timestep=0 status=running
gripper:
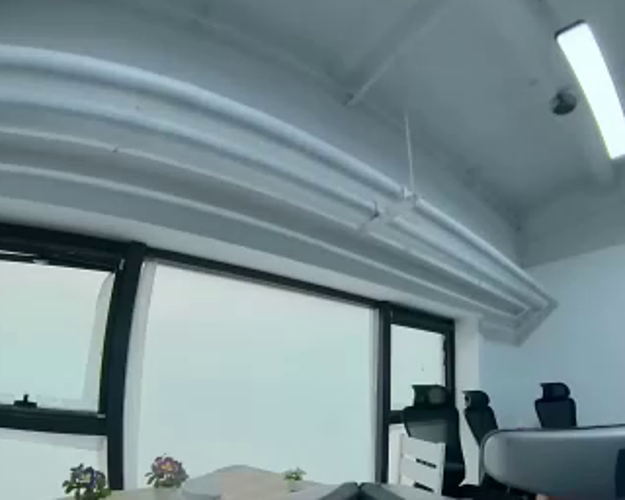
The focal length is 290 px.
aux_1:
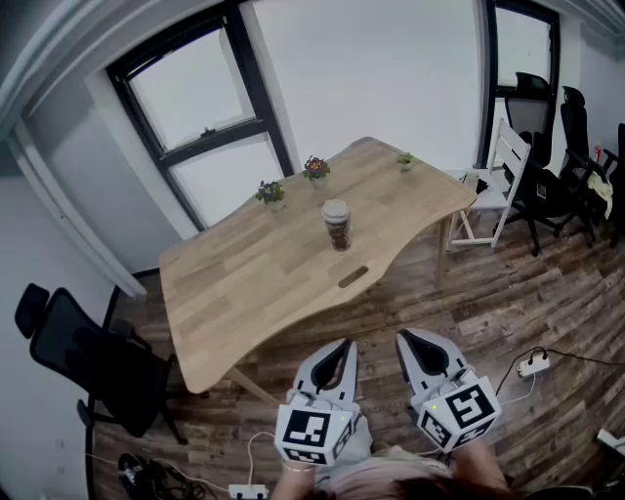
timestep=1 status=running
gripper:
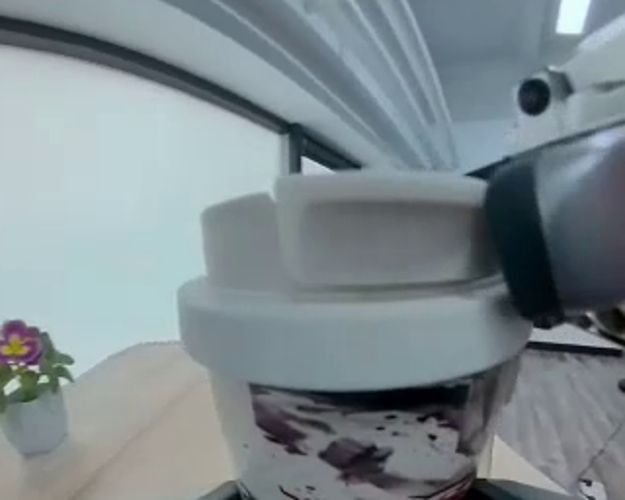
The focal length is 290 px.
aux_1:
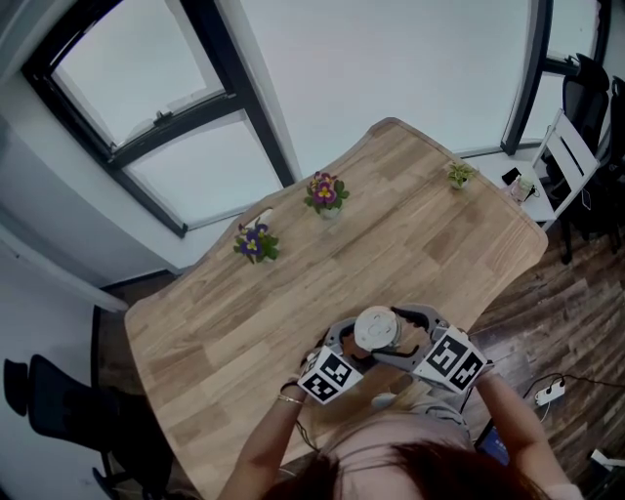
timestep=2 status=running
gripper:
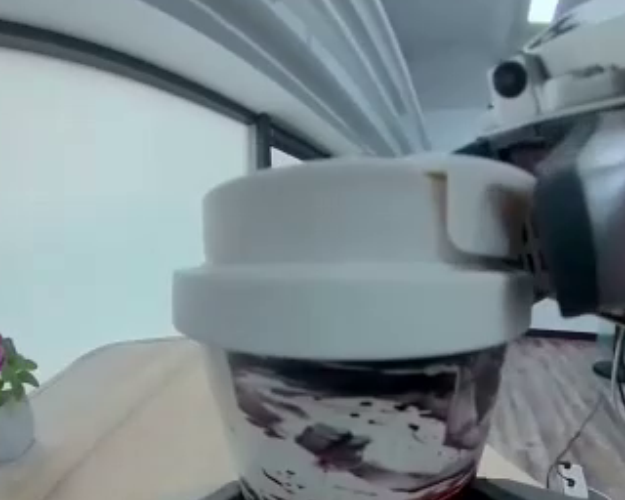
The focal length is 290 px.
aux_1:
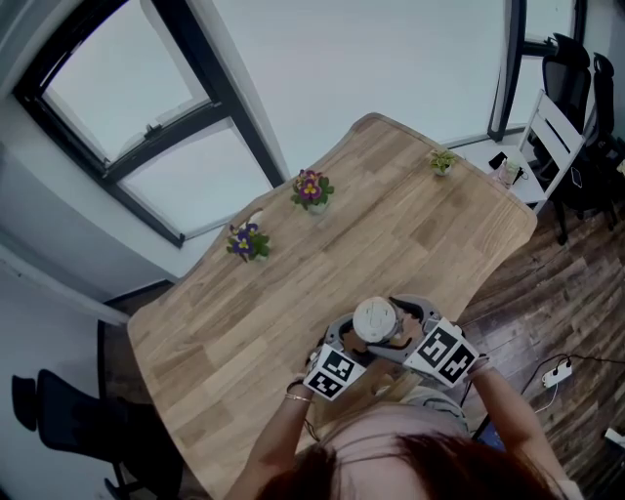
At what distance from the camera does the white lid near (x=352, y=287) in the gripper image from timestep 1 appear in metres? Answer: 0.06 m
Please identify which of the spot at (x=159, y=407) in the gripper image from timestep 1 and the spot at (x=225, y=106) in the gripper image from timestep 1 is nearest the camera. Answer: The spot at (x=159, y=407) in the gripper image from timestep 1
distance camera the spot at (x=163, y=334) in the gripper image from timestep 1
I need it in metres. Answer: 1.16 m
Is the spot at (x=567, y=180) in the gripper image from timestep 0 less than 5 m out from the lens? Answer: Yes
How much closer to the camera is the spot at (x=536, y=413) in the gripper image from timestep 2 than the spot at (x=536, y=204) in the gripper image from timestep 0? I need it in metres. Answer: 1.84 m
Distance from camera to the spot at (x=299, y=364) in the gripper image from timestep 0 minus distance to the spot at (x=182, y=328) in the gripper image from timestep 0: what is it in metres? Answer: 0.24 m
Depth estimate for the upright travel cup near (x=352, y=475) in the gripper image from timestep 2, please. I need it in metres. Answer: 0.05 m
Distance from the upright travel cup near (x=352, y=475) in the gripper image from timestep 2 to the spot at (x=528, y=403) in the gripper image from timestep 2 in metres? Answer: 1.97 m
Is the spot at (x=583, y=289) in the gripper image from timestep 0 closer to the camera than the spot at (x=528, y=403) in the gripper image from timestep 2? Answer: No
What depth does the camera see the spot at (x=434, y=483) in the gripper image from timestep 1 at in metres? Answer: 0.05 m
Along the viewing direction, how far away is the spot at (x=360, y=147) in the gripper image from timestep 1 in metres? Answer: 2.26 m
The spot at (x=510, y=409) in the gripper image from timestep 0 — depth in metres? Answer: 2.28 m
